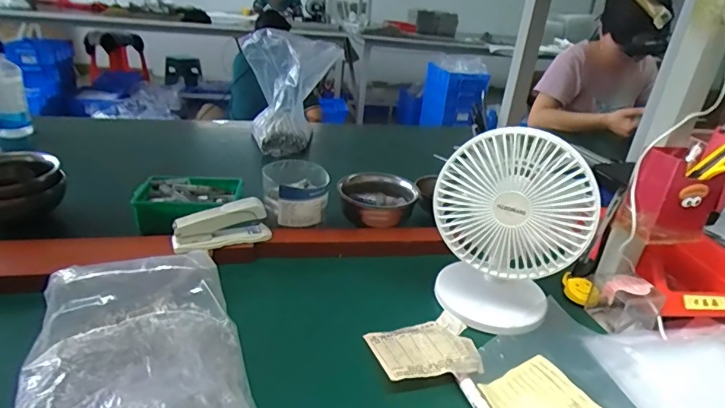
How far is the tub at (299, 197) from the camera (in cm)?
72.0
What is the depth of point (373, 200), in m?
0.715
